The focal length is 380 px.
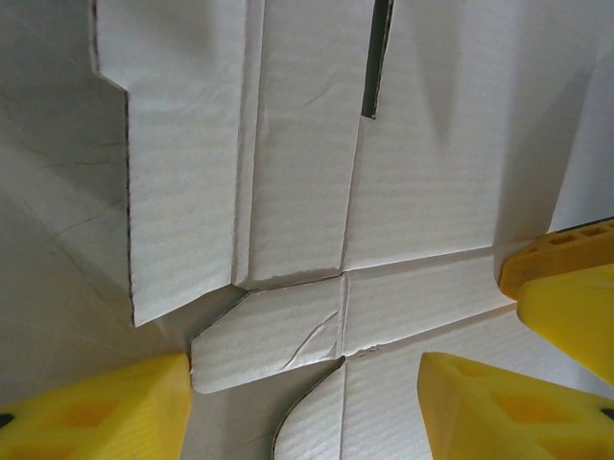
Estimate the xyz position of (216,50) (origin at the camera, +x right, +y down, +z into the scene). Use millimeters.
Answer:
(-18, -39, 80)

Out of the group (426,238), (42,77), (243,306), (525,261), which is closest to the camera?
(42,77)

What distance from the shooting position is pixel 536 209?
16.7 cm

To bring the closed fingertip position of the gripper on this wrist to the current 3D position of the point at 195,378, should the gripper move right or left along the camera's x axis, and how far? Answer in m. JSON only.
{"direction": "left", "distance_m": 0.028}

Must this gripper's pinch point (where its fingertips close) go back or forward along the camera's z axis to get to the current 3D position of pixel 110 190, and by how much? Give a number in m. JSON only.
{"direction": "back", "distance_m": 0.017}

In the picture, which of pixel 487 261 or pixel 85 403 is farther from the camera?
pixel 487 261

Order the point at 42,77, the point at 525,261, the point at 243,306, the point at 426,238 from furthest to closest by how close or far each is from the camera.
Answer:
the point at 525,261, the point at 426,238, the point at 243,306, the point at 42,77

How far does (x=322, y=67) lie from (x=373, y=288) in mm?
69

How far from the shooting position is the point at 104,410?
70 millimetres

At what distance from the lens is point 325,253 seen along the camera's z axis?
0.358 ft

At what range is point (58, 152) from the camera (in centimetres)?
7.0

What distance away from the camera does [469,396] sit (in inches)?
2.68

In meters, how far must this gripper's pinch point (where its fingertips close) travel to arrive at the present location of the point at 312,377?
0.027

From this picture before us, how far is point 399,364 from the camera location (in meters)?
0.139

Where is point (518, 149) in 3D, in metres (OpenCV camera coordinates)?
(0.086, -0.033, 0.149)

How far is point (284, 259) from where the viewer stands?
10.2 centimetres

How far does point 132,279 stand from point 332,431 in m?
0.089

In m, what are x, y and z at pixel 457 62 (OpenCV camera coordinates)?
(0.050, -0.054, 0.120)

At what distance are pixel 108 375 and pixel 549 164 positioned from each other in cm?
18.2

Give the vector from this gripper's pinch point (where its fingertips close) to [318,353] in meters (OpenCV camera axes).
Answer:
(0.004, 0.002, 0.023)

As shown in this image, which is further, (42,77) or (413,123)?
(413,123)

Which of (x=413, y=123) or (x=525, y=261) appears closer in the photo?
(x=413, y=123)

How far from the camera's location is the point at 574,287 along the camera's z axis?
0.118 m

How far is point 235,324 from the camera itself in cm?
9.8

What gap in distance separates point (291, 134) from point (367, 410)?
0.102 metres
